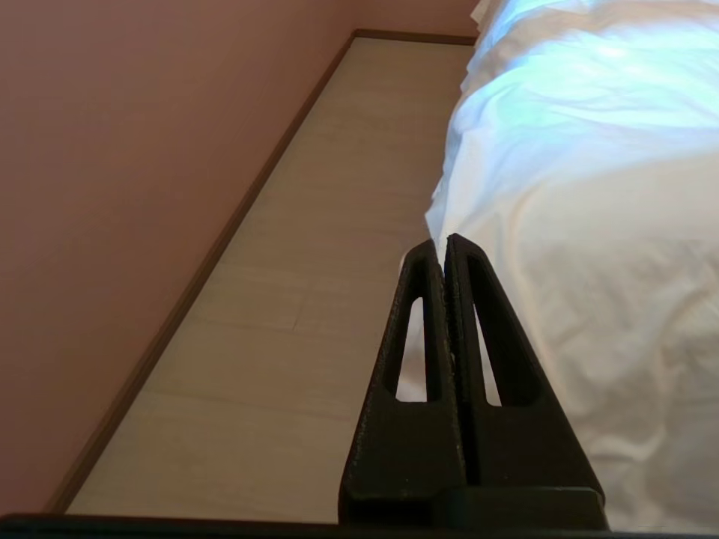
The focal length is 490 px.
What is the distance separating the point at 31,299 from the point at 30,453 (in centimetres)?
24.3

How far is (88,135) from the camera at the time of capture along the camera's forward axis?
0.823 metres

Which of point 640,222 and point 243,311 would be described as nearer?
point 640,222

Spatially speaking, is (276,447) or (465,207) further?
(276,447)

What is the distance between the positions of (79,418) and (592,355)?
2.744 ft

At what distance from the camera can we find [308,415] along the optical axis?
37.70 inches

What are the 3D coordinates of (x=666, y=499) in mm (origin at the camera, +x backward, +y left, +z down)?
(-525, -352, 264)

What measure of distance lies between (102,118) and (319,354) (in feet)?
1.935

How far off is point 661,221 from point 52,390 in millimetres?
900

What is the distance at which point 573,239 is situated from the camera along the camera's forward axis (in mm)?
507

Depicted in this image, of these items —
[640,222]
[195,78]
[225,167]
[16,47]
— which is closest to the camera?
[640,222]

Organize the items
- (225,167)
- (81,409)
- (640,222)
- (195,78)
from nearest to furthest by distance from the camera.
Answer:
(640,222)
(81,409)
(195,78)
(225,167)

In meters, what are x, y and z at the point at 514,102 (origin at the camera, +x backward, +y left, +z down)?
(-0.688, -0.223, -0.240)

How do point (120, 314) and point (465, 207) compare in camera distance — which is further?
point (120, 314)

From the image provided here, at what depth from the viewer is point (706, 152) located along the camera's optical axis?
0.532 meters

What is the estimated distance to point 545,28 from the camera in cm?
80.3

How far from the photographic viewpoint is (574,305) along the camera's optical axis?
1.645ft

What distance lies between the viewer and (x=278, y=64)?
154.3 centimetres

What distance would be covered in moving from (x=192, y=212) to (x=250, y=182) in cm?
31.6

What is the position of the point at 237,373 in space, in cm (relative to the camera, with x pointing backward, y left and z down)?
(-103.2, 24.9, 21.5)

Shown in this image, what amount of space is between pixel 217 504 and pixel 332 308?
0.471m

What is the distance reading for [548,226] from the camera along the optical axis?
0.523 m

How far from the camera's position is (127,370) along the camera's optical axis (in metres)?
0.994
